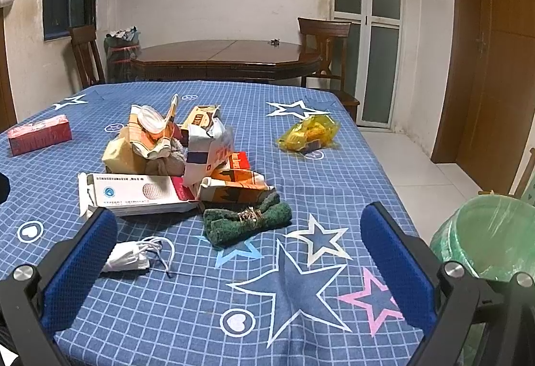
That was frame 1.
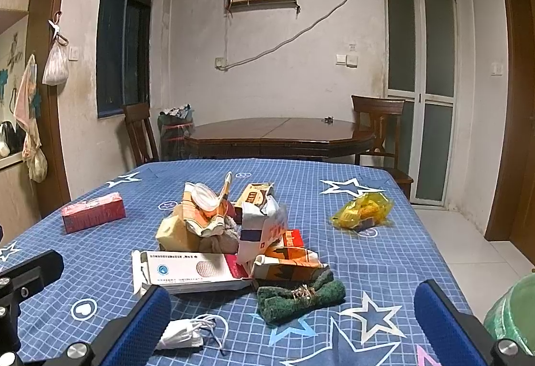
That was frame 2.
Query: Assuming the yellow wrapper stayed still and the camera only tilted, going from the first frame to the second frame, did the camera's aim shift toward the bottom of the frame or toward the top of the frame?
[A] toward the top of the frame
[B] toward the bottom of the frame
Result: [A] toward the top of the frame
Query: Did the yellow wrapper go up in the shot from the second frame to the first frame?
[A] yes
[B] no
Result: [A] yes
